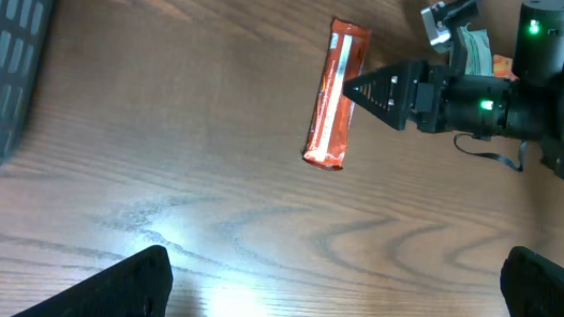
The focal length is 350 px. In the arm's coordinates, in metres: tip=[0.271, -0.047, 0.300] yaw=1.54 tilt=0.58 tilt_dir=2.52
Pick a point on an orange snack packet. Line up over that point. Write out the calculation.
Orange snack packet: pixel (349, 45)
Spot straight below the gripper: (237, 176)
Offset right in the image ≈ 0.130 m
Offset up in the image ≈ 0.159 m
Image right, in the arm's axes = (cos(yaw), sin(yaw)) = (cos(1.54), sin(1.54)) = (0.031, 1.000)
Image up, in the arm's axes = (-sin(yaw), cos(yaw)) = (-1.000, 0.031)
Move = offset right × image right + offset up × image up = 0.130 × (0.031, 1.000) + 0.159 × (-1.000, 0.031) = (-0.155, 0.135) m
New position = tip + move = (0.271, -0.047) + (-0.155, 0.135) = (0.116, 0.088) m
Length of the move = √((-0.155)² + 0.135²) = 0.206 m
Lined up before moving (within 0.02 m)? 0.206 ≥ 0.02, so no
